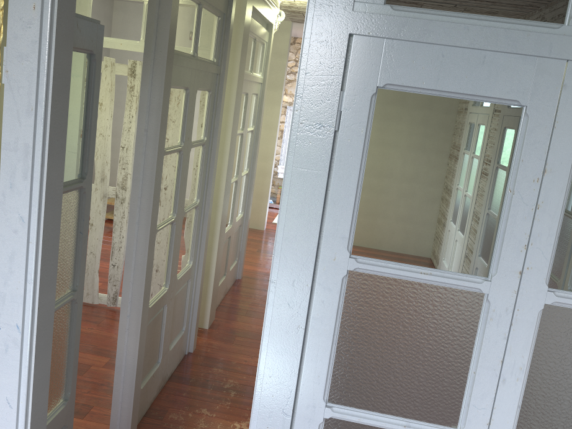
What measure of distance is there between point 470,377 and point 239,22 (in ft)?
11.0

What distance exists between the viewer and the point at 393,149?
140cm

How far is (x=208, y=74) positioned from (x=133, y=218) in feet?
3.99

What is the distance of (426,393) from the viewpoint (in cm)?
152

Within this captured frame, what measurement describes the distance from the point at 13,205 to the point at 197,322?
2804mm

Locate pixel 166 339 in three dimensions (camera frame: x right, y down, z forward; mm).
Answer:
(-772, 804, 3587)

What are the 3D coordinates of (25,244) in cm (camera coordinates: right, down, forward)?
(-74, 8, 156)

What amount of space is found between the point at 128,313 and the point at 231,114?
1929 mm

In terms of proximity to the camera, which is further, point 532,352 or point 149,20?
point 149,20

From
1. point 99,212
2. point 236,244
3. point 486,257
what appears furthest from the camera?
point 236,244

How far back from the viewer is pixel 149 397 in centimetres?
342

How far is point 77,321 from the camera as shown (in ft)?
7.02

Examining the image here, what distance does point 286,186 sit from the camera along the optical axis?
1.45m

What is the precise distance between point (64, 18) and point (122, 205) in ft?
10.5

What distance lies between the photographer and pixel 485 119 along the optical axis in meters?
1.36

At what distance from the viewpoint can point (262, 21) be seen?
513 centimetres

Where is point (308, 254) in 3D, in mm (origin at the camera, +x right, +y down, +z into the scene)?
(60, 106, 1461)

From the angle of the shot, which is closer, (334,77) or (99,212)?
(334,77)

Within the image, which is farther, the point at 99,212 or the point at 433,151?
the point at 99,212

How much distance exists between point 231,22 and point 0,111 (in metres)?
2.20

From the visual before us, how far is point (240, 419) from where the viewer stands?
348 centimetres

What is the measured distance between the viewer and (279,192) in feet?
32.2

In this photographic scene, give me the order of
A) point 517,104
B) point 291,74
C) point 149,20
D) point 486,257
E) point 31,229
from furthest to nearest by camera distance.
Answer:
1. point 291,74
2. point 149,20
3. point 31,229
4. point 486,257
5. point 517,104
